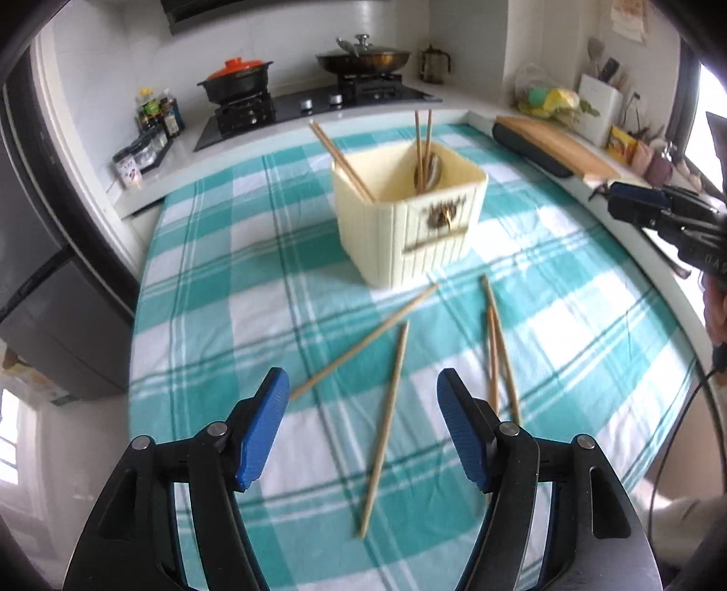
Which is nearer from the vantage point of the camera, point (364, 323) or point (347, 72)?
point (364, 323)

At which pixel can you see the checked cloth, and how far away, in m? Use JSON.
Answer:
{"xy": [218, 291], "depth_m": 0.361}

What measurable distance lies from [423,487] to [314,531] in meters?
0.11

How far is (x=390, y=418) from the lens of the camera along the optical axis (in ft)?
0.84

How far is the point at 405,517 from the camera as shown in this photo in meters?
0.20

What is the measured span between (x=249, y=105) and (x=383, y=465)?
0.95 metres

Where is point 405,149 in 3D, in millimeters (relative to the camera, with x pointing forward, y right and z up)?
(340, 60, 206)

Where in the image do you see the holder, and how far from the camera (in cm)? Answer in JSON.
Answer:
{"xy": [409, 223], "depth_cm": 27.2}

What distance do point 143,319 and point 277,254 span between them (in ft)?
0.80

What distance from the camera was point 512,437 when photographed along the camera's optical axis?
67mm

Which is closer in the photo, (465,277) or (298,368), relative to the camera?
(298,368)

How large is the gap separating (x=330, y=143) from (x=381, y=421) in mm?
317

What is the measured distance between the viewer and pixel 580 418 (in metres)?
0.23

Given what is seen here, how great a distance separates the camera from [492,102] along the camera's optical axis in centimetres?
75.0

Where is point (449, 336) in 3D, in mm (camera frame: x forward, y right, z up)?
(306, 100, -39)

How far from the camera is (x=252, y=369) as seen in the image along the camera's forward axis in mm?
293

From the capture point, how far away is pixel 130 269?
1.906ft

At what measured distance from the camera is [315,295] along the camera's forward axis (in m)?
0.35

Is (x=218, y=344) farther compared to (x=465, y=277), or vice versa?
(x=465, y=277)
